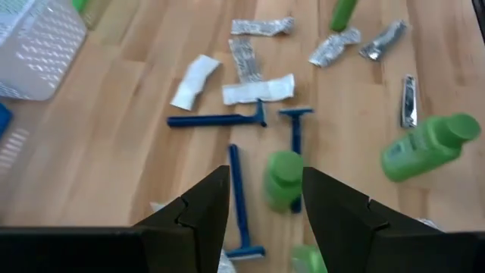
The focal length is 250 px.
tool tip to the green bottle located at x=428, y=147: 0.164 m
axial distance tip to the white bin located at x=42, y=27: 0.198 m
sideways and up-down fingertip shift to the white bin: left by 0.234 m / up by 0.079 m
